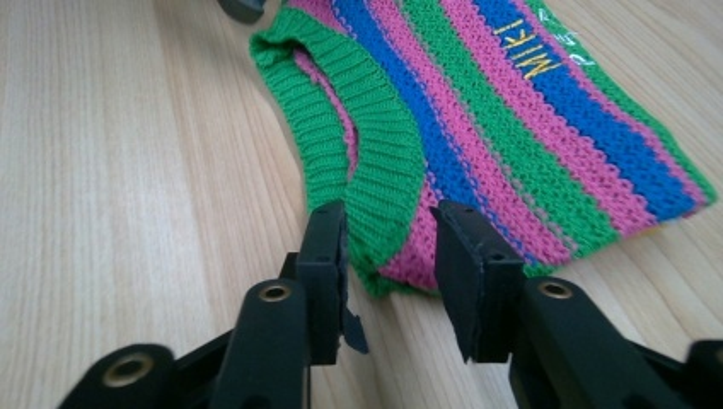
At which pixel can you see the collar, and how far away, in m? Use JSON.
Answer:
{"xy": [358, 145], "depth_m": 0.132}

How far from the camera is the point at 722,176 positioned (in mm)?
159

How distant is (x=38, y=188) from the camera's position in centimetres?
13.3

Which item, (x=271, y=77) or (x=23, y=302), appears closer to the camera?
(x=23, y=302)

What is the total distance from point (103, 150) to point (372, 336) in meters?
0.12

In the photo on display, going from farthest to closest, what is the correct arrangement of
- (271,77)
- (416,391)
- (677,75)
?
(677,75)
(271,77)
(416,391)

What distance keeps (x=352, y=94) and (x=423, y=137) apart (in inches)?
1.41

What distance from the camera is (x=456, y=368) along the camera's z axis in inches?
4.54

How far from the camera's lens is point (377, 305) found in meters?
0.12

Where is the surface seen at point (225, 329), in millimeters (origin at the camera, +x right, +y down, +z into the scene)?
(-42, 39, 115)

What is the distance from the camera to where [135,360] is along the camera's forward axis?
5.6 centimetres

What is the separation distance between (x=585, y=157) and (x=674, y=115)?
0.283ft

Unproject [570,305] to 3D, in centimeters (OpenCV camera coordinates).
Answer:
(3.5, 1.7, 6.2)

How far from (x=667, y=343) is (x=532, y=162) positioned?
2.91 inches

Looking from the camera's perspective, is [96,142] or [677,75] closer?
[96,142]

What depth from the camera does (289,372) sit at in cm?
4.9

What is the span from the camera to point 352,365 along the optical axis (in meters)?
0.12

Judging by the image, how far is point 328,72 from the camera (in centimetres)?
15.6
